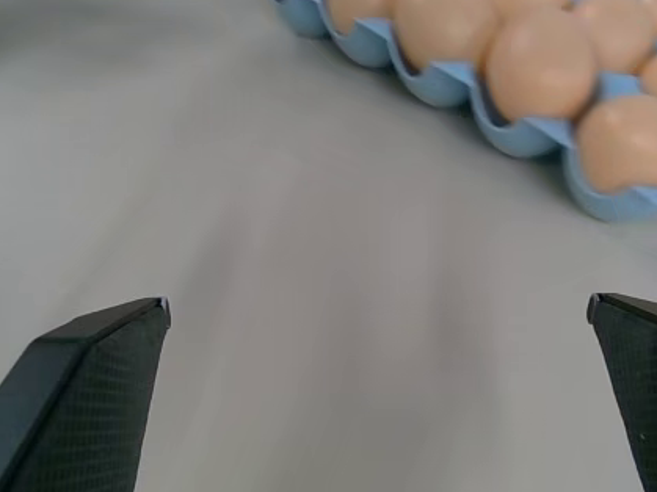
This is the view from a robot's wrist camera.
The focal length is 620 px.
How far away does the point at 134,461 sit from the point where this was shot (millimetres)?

86 millimetres

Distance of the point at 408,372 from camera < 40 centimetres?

yes

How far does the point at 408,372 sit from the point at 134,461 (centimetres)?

11 centimetres

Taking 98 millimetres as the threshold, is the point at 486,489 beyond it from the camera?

yes

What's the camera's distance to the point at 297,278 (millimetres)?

212 millimetres

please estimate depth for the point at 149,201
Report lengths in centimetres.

24 centimetres

